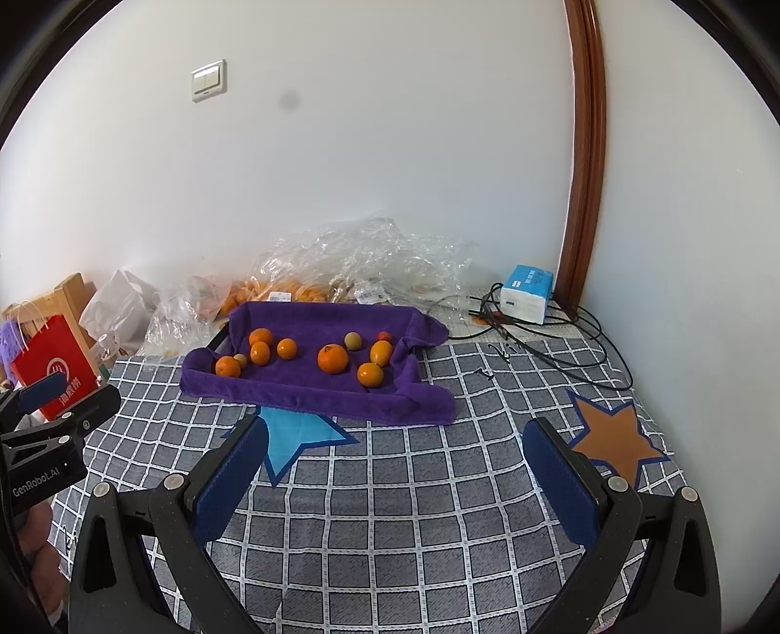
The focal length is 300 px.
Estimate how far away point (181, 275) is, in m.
0.625
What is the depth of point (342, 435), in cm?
33.5
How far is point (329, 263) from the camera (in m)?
0.580
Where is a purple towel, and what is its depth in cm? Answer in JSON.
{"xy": [347, 397], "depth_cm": 34.1}
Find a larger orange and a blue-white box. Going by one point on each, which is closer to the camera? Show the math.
Larger orange: pixel (331, 360), depth ~ 40.0 cm
Blue-white box: pixel (526, 291), depth ~ 50.2 cm
Comparison: 40.0 < 50.2
Closer: larger orange
